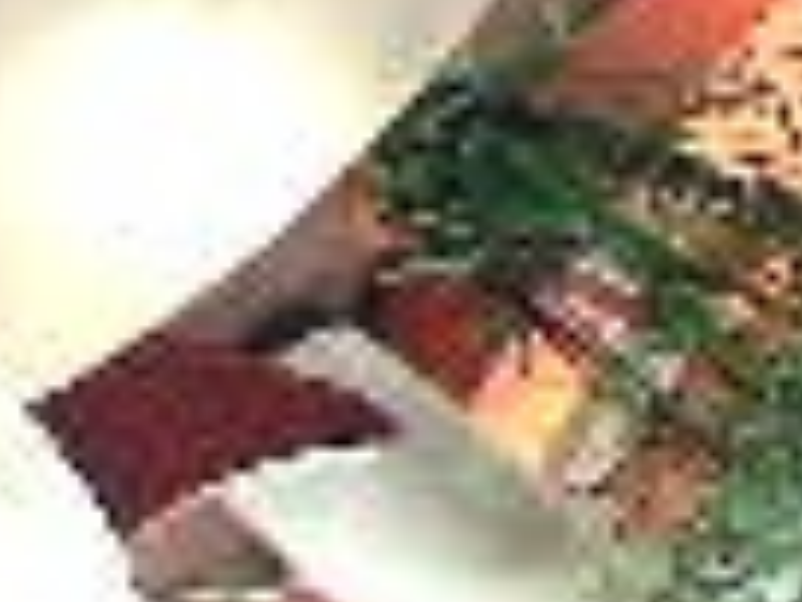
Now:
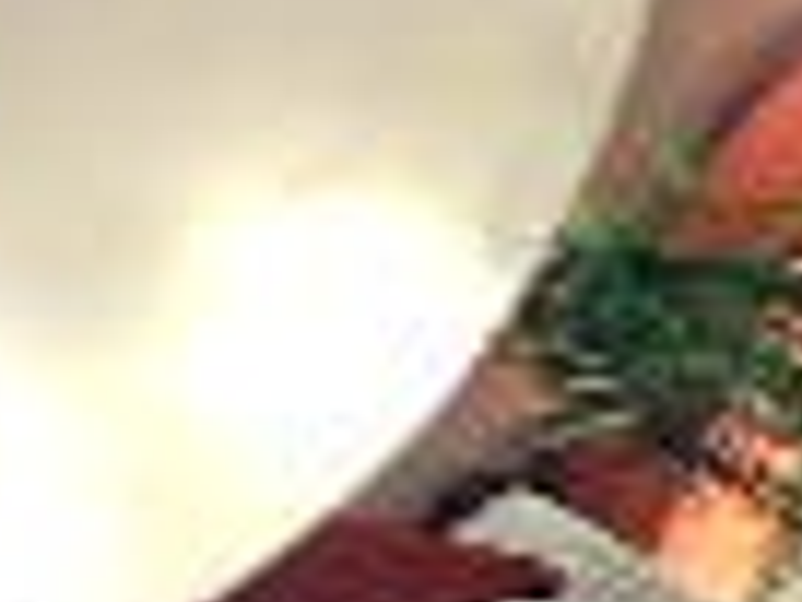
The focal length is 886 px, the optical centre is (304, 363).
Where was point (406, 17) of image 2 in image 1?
out of view
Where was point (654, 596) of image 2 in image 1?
[469, 450]
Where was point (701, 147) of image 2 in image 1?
[587, 5]
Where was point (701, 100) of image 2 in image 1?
out of view
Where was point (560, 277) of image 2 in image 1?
[428, 109]
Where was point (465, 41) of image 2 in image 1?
out of view
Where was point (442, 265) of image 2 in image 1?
[335, 61]
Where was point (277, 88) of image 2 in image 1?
out of view
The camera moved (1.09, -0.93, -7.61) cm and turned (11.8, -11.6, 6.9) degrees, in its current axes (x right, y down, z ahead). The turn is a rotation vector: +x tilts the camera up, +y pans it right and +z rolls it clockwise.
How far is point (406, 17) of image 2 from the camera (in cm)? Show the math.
In image 1: out of view, so can't triangulate
Depth ≈ 45.2 cm
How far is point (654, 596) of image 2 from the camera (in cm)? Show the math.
In image 1: (469, 450)
Lens distortion: too large to triangulate
Depth ≈ 175.8 cm
